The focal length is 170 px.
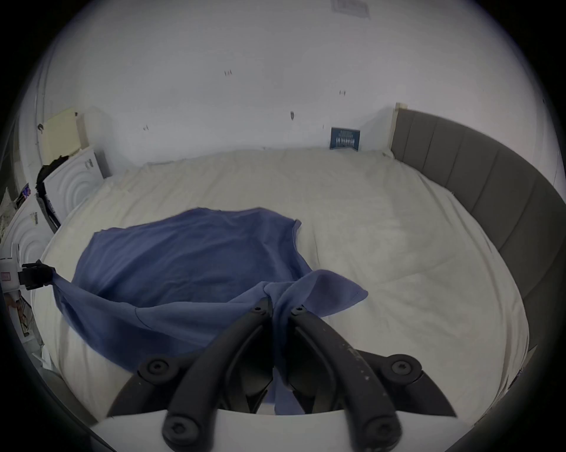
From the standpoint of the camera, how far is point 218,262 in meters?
0.26

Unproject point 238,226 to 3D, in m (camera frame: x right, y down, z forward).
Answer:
(-0.085, 0.000, 0.309)

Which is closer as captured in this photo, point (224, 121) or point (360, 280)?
point (360, 280)

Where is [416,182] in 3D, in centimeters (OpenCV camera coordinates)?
(48.8, -16.2, 47.1)

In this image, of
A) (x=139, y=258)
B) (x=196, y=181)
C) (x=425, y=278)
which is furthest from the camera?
(x=196, y=181)

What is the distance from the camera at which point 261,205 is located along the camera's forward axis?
38.7 cm

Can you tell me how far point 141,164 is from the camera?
2.995ft

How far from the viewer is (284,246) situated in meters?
0.26

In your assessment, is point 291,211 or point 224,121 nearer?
point 291,211

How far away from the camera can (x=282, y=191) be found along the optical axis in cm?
43.9

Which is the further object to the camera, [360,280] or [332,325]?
[360,280]

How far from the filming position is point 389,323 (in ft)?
0.59

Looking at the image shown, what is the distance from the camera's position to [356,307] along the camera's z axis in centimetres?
20.4

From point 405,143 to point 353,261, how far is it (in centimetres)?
77.2

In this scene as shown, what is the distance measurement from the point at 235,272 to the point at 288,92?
0.91 m

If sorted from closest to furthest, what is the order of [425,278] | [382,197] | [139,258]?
[425,278], [139,258], [382,197]

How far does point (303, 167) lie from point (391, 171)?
362mm

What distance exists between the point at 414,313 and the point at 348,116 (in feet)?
3.19

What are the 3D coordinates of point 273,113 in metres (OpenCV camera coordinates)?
(-0.052, -0.617, 0.778)

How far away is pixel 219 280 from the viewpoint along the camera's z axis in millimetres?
237

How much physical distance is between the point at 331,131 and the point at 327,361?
1.02 m

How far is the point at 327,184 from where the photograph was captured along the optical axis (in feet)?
1.52

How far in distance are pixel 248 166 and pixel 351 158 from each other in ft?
1.50
